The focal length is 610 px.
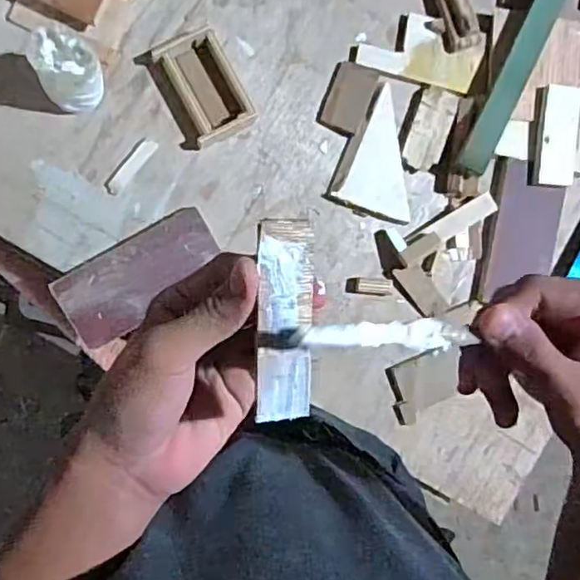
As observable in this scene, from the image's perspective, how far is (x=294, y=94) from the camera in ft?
2.542

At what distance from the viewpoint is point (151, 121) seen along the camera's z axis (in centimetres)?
74.0

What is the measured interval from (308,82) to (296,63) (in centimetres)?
2.8

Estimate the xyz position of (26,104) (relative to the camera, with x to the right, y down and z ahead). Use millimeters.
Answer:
(-305, -213, 717)

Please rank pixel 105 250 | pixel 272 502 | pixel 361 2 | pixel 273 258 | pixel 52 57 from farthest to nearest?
pixel 361 2 > pixel 105 250 > pixel 52 57 > pixel 272 502 > pixel 273 258

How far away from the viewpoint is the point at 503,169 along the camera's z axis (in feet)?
2.670

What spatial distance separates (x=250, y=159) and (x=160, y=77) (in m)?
0.141

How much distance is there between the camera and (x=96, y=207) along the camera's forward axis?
28.44 inches

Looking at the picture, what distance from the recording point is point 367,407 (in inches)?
31.69

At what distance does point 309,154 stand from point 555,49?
0.352 metres

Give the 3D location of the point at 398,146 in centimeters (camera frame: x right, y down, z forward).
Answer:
(13.7, -18.0, 78.7)

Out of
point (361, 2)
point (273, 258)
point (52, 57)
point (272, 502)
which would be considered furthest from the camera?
point (361, 2)

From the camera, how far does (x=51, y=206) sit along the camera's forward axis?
0.718 meters

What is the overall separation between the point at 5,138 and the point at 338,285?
1.415 feet

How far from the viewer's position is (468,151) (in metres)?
0.789

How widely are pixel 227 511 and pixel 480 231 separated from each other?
0.589 meters

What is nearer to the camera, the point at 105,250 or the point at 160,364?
the point at 160,364

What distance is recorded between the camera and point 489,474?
832 mm

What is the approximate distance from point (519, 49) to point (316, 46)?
0.251m

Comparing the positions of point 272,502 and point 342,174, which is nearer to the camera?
point 272,502

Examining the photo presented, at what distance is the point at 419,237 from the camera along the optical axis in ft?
2.562

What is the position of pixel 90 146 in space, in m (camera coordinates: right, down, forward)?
(-0.235, -0.167, 0.725)

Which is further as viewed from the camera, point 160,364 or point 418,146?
point 418,146
